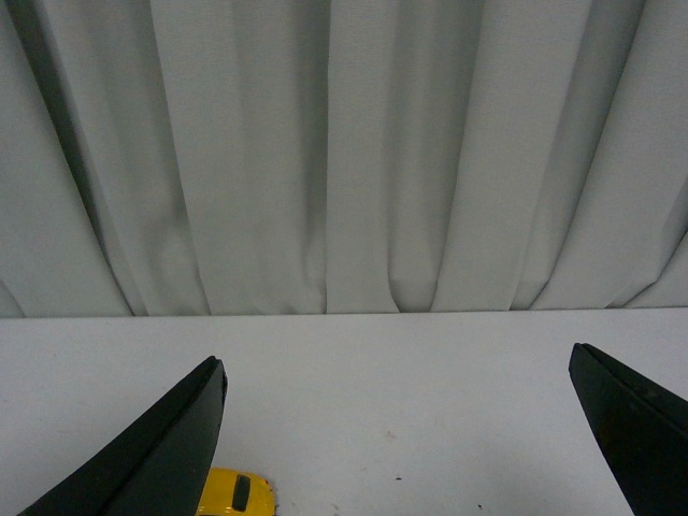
What planar nudge makes the fingers point straight at the yellow beetle toy at column 239, row 496?
A: 84mm left, 228mm up
B: 84mm right, 228mm down
C: 84mm left, 228mm down
D: 84mm right, 228mm up
C: 84mm left, 228mm down
Report the distance the yellow beetle toy at column 239, row 496 lies ahead of the fingertips along the gripper's heading.
A: 252mm
B: 104mm
C: 393mm
D: 162mm
B: 104mm
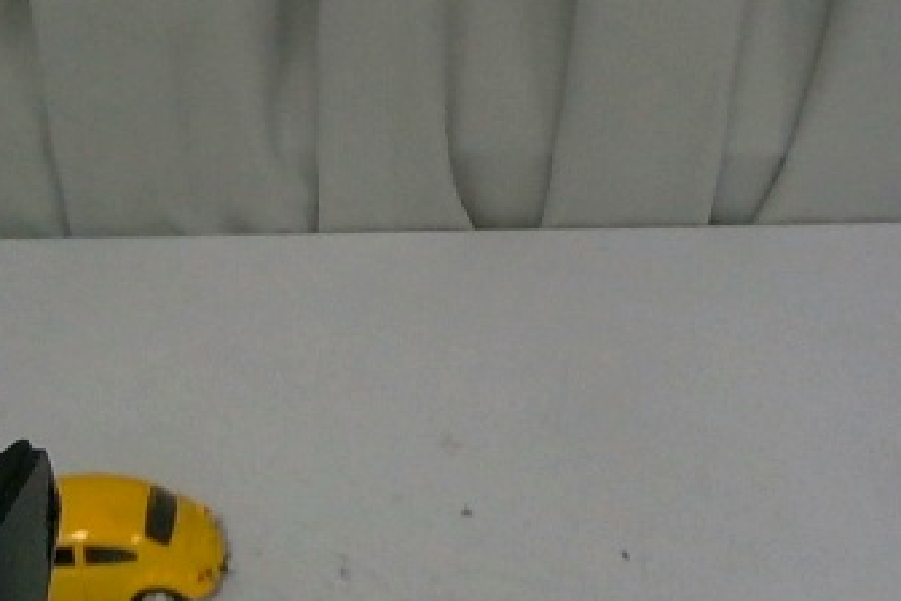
What planar nudge makes the fingers point straight at the yellow beetle toy?
A: 80mm right, 202mm up
B: 80mm left, 202mm up
C: 80mm left, 202mm down
D: 80mm right, 202mm down
C: 80mm left, 202mm down
Report the distance the yellow beetle toy lies ahead of the fingertips along the gripper's heading.
A: 172mm
B: 326mm
A: 172mm
